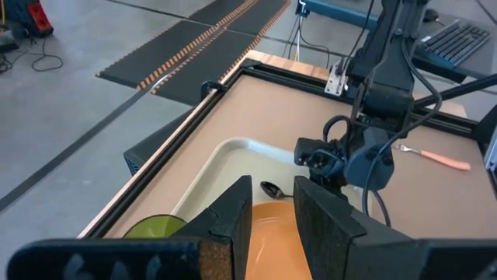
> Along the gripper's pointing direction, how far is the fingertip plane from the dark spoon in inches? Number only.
14.7
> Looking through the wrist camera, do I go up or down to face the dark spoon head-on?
down
